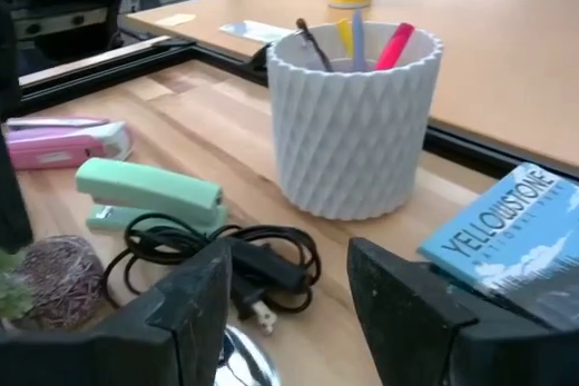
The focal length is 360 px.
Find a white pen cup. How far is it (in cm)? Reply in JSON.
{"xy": [355, 119], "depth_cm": 22.4}
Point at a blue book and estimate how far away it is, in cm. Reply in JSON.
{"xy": [510, 224], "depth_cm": 23.1}
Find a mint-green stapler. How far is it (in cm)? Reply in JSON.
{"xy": [149, 196], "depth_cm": 27.1}
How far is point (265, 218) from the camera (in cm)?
29.8
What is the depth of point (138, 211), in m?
0.298
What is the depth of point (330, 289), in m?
0.239
